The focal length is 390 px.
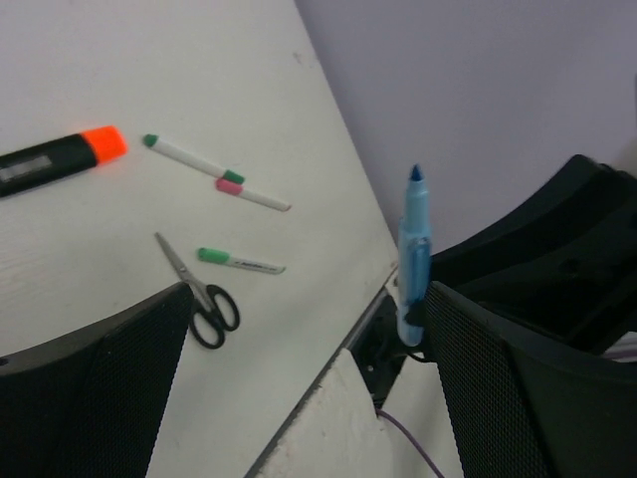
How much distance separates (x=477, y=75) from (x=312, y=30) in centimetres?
35.5

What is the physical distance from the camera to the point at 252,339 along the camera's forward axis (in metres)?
0.402

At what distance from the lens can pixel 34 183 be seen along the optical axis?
26.1cm

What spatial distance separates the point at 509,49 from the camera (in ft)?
2.267

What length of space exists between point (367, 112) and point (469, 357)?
779 mm

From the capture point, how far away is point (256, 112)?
537mm

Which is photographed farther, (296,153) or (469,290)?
(296,153)

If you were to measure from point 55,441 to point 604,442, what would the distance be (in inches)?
3.87

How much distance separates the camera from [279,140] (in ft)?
1.859

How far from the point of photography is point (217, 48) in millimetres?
504

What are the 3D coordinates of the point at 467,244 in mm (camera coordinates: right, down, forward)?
(79, 1, 216)

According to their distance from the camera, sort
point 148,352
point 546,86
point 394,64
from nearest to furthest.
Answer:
point 148,352 < point 546,86 < point 394,64

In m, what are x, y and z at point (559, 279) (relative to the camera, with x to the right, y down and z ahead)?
(0.110, 0.018, 0.181)

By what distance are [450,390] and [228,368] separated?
0.928 feet

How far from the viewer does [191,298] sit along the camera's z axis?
0.479 feet

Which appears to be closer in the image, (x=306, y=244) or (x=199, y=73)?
(x=199, y=73)

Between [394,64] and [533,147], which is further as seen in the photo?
[394,64]

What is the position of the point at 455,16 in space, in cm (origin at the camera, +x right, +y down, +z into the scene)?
(24.1, -41.6, 70.9)

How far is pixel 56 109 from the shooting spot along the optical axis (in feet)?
0.981

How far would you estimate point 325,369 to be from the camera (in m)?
0.494

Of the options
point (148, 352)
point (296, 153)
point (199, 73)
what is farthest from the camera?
point (296, 153)

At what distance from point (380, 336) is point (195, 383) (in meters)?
0.340

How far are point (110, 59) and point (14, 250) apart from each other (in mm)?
206
